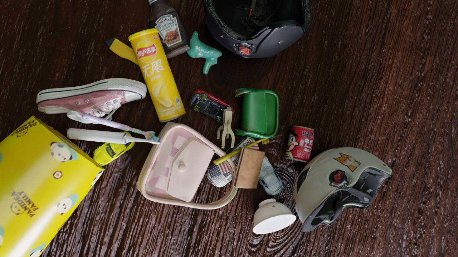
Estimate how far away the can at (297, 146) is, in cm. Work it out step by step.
Edges: (303, 126), (296, 160)
True span across the line of sight ~ 9.5 cm
Span in pixels = sqrt((303 - 296)**2 + (160 - 126)**2) = 35 px
Focal length ~ 330 px
Depth = focal length * true span / span in pixels = 330 * 9.5 / 35 = 89.6 cm
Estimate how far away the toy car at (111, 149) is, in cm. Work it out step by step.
Edges: (94, 160), (131, 135)
True span across the line of sight ~ 10.7 cm
Span in pixels = sqrt((131 - 94)**2 + (160 - 135)**2) = 45 px
Depth = focal length * true span / span in pixels = 330 * 10.7 / 45 = 78.5 cm
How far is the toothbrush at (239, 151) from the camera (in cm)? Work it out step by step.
Edges: (213, 163), (268, 138)
True span across the line of sight ~ 15.2 cm
Span in pixels = sqrt((268 - 213)**2 + (163 - 138)**2) = 60 px
Depth = focal length * true span / span in pixels = 330 * 15.2 / 60 = 83.6 cm
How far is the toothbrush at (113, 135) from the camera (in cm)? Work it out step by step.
Edges: (66, 133), (159, 142)
True span across the line of sight ~ 21.4 cm
Span in pixels = sqrt((159 - 66)**2 + (142 - 133)**2) = 93 px
Depth = focal length * true span / span in pixels = 330 * 21.4 / 93 = 75.9 cm
